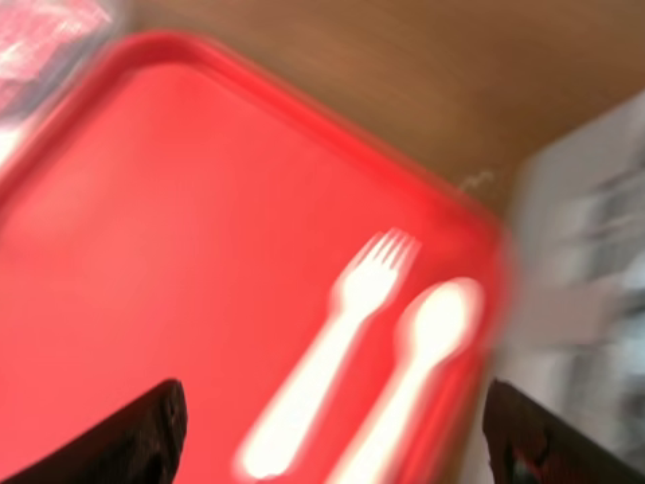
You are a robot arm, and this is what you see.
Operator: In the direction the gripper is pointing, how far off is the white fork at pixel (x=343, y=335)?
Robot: 0.150 metres
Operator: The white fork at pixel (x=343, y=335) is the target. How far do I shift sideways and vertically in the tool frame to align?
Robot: right 0.004 metres, down 0.095 metres
